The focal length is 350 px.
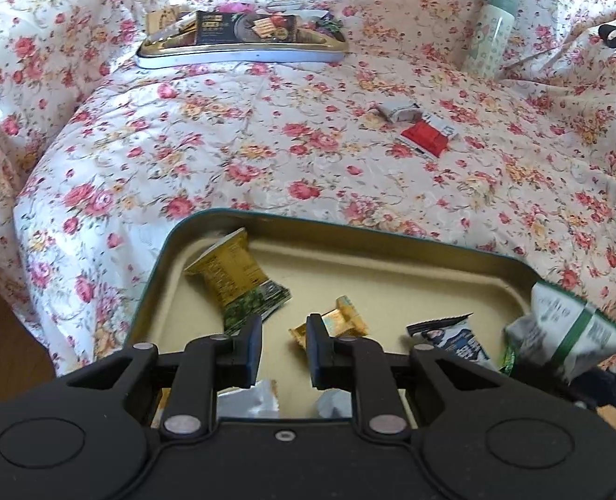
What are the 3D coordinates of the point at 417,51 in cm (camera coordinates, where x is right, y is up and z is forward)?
(21.3, 37.1, 55.6)

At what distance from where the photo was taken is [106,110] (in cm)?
33.4

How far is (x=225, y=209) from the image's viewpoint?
24.3cm

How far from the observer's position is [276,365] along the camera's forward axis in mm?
212

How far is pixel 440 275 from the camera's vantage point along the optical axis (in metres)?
0.267

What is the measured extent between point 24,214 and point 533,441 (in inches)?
14.52

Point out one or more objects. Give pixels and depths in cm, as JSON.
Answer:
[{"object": "gold candy", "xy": [342, 317], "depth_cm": 22.3}, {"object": "pale green bottle", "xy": [490, 34], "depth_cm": 45.0}, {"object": "yellow packet", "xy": [230, 270], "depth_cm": 22.3}, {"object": "green-rimmed tin tray", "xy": [377, 270], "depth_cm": 26.3}, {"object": "silver tin", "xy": [237, 37], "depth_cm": 39.4}, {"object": "red packet", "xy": [424, 137], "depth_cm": 34.0}]

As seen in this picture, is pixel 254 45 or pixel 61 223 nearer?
pixel 61 223

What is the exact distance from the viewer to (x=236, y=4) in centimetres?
45.1

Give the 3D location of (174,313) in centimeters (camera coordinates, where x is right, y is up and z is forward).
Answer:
(-8.9, -4.3, 21.9)

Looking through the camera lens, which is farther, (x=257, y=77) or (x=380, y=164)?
(x=257, y=77)

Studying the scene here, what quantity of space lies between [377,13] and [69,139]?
546 millimetres

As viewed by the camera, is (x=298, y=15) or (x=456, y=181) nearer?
(x=456, y=181)

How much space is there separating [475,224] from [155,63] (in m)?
0.435

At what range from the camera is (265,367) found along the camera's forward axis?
0.211 m

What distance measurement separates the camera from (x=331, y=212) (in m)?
0.272

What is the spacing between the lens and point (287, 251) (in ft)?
0.845

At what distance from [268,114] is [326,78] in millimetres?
124
